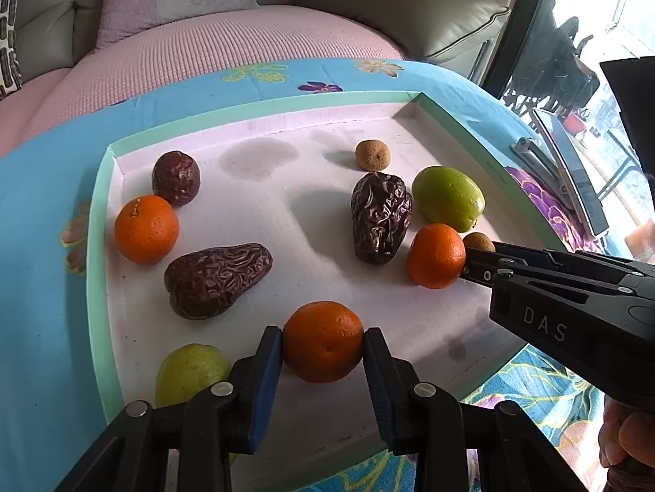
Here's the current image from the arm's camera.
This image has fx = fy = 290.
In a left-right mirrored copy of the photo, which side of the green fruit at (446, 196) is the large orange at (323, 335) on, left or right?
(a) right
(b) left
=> a
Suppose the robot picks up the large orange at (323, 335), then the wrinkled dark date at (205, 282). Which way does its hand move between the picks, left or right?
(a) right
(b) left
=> b
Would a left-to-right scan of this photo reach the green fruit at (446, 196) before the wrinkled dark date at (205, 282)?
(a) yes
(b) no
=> b
